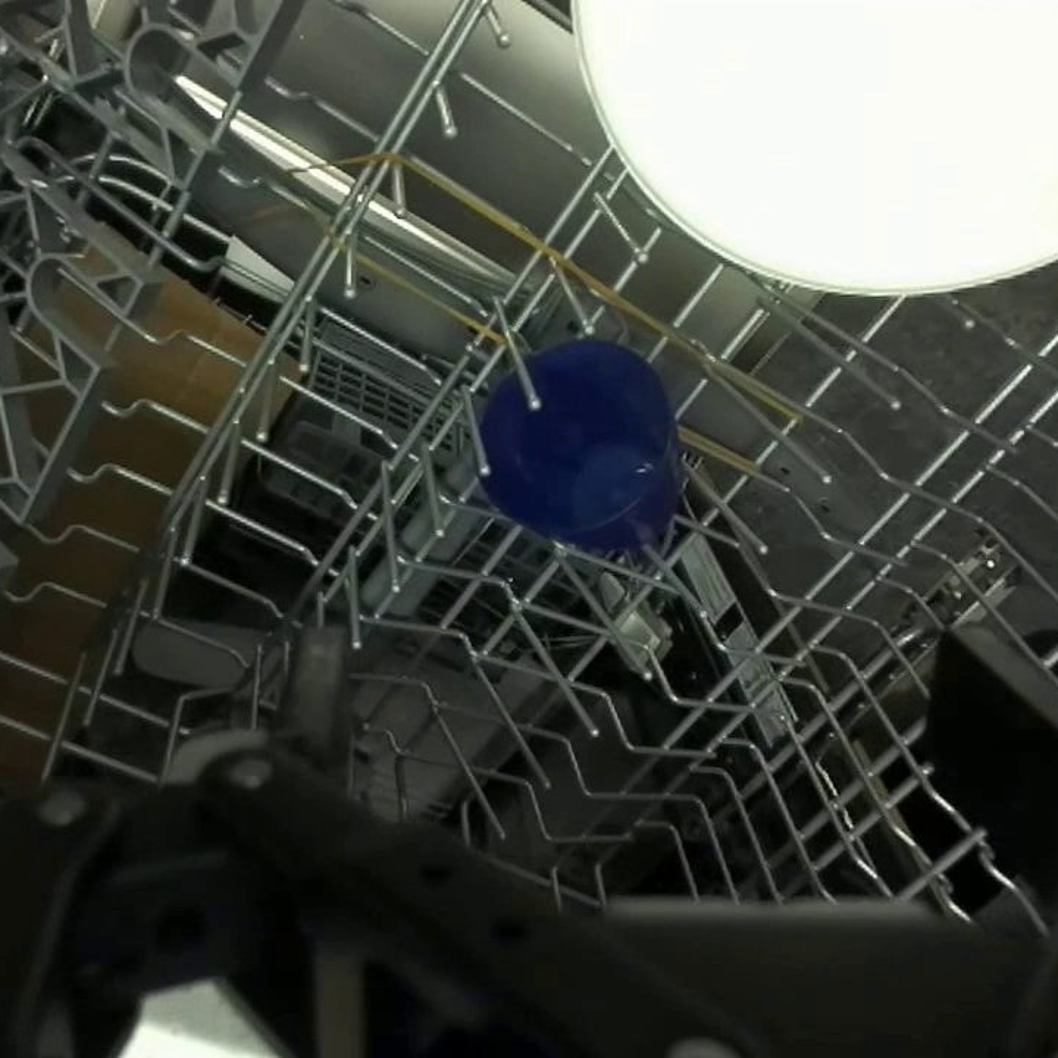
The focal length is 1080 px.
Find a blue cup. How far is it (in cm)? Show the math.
Pixel: (579, 443)
Opposite edges: (566, 341), (590, 550)
Size in the image = √((590 - 566)² + (550 - 341)²) = 210 px
Real size ≈ 8.1 cm
Depth = focal length · real size / size in the image = 1080 · 8.1 / 210 = 41.7 cm
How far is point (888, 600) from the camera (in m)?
0.54
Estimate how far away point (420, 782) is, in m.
0.59
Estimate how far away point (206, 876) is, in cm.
11.2
